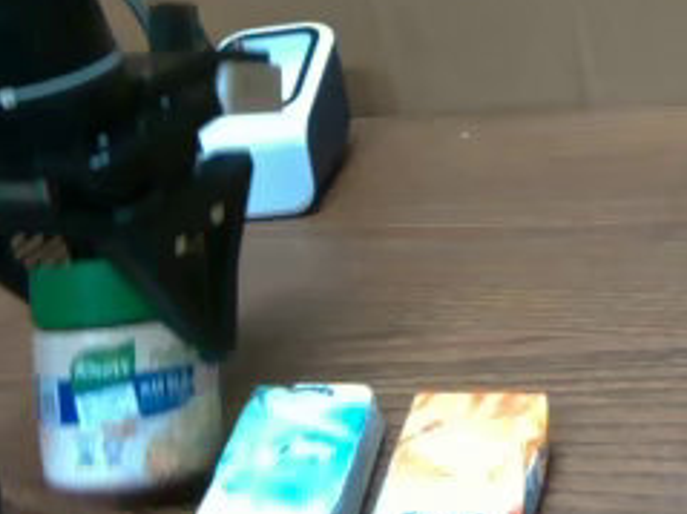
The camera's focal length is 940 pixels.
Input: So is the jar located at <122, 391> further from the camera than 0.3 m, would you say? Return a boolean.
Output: True
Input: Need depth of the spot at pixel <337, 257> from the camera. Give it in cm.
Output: 53.9 cm
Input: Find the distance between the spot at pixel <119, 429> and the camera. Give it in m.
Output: 0.357 m
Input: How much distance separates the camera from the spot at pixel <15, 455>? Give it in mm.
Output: 456 mm
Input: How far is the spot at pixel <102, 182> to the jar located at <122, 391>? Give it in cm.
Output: 8.1 cm
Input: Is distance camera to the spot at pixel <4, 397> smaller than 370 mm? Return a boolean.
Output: False
